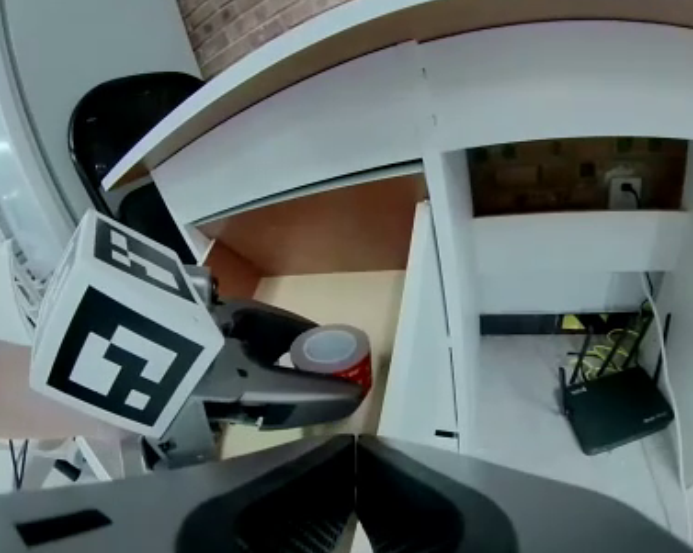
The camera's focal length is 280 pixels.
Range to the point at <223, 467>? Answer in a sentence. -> Looking through the camera, the point at <223, 467> is about 6.6 cm away.
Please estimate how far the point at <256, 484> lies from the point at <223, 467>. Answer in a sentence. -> The real-world distance between the point at <256, 484> and the point at <223, 467> is approximately 1.4 cm.
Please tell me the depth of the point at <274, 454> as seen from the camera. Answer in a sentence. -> The picture puts the point at <274, 454> at a depth of 7.8 cm.
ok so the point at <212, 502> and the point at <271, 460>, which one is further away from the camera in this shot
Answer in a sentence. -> In terms of distance to the camera, between the point at <212, 502> and the point at <271, 460> the larger belongs to the point at <271, 460>.
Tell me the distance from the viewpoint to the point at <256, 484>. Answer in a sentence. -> The point at <256, 484> appears at a camera distance of 5.9 cm.
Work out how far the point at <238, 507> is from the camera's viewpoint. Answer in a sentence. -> In camera coordinates, the point at <238, 507> has a depth of 5.0 cm.
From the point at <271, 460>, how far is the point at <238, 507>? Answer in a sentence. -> Measured point to point, the point at <271, 460> and the point at <238, 507> are 2.4 cm apart.
